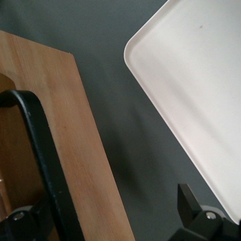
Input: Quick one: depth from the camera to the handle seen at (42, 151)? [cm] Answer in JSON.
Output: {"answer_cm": 11.2}
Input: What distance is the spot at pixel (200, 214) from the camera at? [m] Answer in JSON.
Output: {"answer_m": 0.094}
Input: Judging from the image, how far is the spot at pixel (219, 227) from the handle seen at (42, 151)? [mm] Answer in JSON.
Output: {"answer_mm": 99}
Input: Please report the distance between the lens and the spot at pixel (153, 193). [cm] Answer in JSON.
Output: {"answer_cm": 37.5}
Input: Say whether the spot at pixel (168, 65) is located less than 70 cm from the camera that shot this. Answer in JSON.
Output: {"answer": true}
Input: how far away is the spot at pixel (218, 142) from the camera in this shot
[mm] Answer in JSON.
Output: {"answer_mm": 309}
